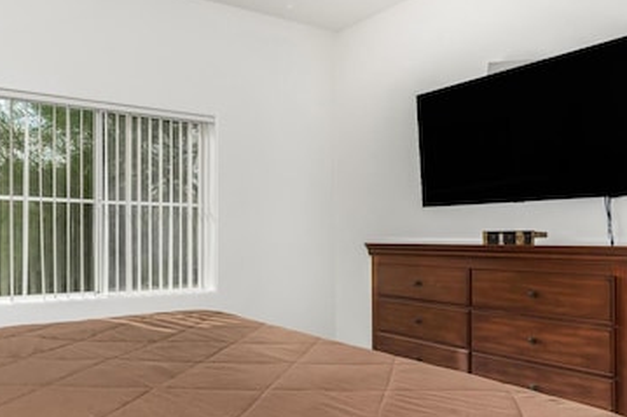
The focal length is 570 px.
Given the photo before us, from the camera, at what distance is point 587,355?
245 cm

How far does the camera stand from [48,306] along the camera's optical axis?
3.09 metres

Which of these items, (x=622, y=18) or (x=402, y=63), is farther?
(x=402, y=63)

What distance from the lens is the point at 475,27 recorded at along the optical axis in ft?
11.8

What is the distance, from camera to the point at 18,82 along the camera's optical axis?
3.02 meters

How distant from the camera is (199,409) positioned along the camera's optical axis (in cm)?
104

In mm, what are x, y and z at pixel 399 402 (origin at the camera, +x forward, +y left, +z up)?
(1142, -163, -381)

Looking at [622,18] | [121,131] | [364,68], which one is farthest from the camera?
[364,68]

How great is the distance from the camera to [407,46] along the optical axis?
398 cm

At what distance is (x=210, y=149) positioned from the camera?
12.8 ft

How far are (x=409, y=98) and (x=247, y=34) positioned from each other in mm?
1208

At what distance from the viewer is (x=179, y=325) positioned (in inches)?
77.6

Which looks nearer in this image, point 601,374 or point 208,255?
point 601,374

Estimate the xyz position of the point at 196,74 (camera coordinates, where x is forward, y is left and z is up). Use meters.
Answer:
(3.77, 0.79, 0.89)

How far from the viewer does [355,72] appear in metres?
4.35

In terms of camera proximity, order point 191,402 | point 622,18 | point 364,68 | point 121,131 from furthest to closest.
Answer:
1. point 364,68
2. point 121,131
3. point 622,18
4. point 191,402

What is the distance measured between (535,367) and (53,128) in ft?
9.35

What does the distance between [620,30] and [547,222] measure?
0.95 meters

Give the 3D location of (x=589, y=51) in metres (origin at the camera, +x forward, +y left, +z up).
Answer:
(2.81, -1.20, 0.69)

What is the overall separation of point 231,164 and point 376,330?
1467 millimetres

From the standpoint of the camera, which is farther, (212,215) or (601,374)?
(212,215)

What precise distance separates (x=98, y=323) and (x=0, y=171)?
1.65m

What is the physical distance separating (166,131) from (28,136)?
907 mm
